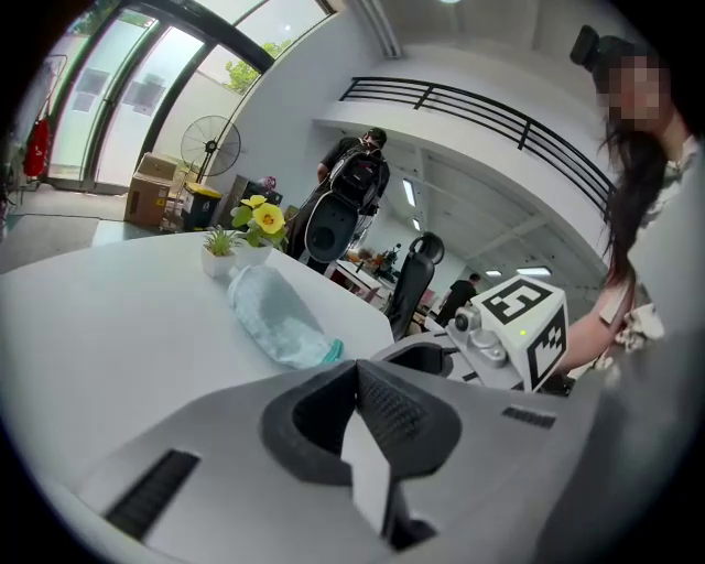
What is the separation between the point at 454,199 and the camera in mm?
2913

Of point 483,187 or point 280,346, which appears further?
point 483,187

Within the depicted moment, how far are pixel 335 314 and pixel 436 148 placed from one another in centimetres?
233.1

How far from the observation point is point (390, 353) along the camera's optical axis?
0.167 metres

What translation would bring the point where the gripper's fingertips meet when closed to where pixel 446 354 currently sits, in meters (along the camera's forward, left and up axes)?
(0.032, -0.084, -0.020)

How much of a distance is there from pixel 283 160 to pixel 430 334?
337.4cm

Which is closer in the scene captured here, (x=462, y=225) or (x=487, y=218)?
(x=487, y=218)

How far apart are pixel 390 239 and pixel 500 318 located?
5.494 metres

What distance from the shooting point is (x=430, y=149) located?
1675 mm

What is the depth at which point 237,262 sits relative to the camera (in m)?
0.306

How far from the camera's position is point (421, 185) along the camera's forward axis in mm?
3193

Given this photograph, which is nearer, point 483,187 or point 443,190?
point 483,187

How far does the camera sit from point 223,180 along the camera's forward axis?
1867 millimetres

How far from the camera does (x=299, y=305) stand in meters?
0.262

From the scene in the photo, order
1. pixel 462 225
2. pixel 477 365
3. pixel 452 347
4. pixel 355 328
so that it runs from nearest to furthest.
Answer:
pixel 477 365 < pixel 452 347 < pixel 355 328 < pixel 462 225

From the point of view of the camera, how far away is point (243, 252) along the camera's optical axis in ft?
0.959

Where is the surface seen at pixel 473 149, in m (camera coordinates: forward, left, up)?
(1.327, -1.351, 1.474)

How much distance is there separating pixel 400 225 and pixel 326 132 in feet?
11.361

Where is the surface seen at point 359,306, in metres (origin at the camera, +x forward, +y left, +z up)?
(0.504, -0.020, -0.083)

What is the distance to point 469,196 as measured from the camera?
2.435 meters

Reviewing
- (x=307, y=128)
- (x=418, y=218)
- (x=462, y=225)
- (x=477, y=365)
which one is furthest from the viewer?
(x=418, y=218)

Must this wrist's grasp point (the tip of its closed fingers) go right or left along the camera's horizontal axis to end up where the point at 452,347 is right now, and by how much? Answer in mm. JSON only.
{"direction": "right", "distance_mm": 90}

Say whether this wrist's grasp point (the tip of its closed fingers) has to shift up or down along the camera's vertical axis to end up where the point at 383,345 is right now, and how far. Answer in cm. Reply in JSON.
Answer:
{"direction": "down", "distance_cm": 10.3}

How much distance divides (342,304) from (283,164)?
315.5cm

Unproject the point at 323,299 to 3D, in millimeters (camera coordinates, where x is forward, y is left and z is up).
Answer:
(423, 77, -50)

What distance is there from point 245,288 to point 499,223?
380.9cm

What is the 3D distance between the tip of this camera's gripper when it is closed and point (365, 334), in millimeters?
281
